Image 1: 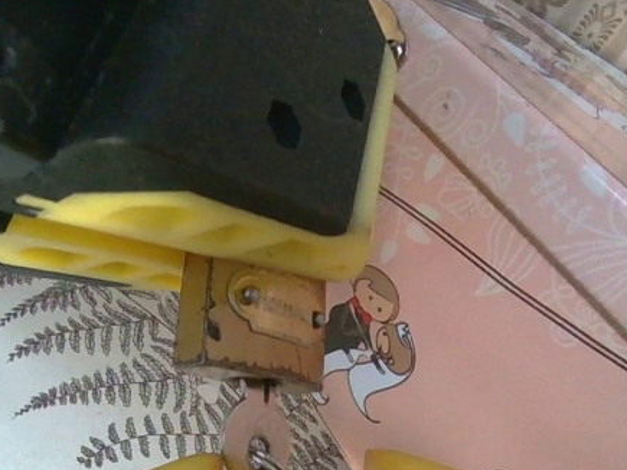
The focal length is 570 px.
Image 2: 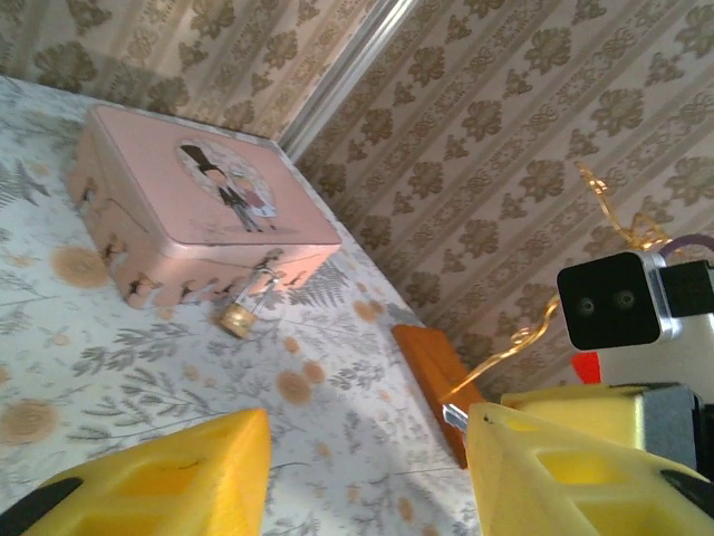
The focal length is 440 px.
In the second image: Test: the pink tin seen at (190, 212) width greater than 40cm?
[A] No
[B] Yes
[A]
